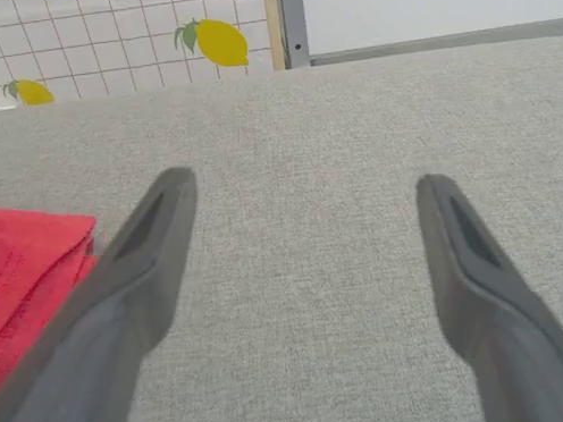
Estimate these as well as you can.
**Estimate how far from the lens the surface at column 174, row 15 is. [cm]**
It's about 87.8cm away.

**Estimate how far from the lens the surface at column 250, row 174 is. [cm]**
It's about 31.1cm away.

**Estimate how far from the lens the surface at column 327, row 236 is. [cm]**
It's about 26.4cm away.

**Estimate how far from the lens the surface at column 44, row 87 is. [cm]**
It's about 94.6cm away.

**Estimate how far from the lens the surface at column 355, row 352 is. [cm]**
It's about 21.5cm away.

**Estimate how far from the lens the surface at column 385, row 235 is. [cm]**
It's about 26.2cm away.

